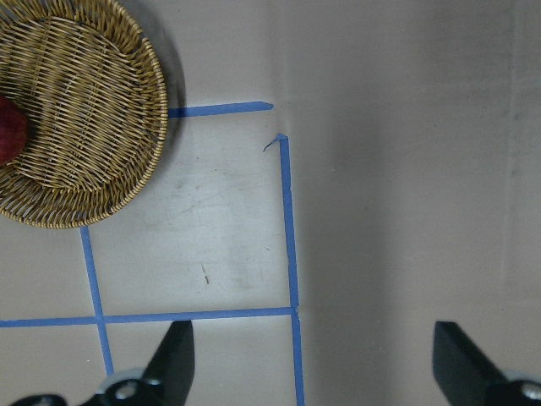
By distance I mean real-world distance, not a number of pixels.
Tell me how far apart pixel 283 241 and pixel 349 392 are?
0.207 metres

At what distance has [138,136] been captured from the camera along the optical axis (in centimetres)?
41.2

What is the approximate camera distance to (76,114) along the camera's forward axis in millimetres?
412

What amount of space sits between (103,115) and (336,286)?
12.42 inches

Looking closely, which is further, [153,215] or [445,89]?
[153,215]

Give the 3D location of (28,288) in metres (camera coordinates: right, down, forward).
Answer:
(-0.292, 0.102, 0.462)

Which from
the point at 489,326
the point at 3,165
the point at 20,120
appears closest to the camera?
the point at 20,120

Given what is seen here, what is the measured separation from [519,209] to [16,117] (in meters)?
0.533

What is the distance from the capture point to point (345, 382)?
473mm

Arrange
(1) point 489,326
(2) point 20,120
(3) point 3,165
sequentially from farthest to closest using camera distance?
(1) point 489,326 > (3) point 3,165 > (2) point 20,120

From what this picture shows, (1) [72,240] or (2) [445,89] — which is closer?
(2) [445,89]

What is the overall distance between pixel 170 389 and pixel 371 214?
1.127 feet

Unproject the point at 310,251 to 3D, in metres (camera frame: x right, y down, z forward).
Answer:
(0.041, 0.056, 0.441)

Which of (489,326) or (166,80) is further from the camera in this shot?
(489,326)

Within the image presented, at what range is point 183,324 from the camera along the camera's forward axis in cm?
14.4

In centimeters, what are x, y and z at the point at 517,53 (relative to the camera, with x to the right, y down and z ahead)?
(24.6, -15.0, 39.2)

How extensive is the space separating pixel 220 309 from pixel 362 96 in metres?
0.288

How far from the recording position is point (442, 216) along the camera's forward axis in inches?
16.84

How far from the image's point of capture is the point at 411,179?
42.1 cm

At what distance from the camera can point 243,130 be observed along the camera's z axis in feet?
1.366

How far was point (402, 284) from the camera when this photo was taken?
44.5 cm

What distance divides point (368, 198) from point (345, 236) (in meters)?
0.049

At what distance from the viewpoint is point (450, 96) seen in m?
0.402
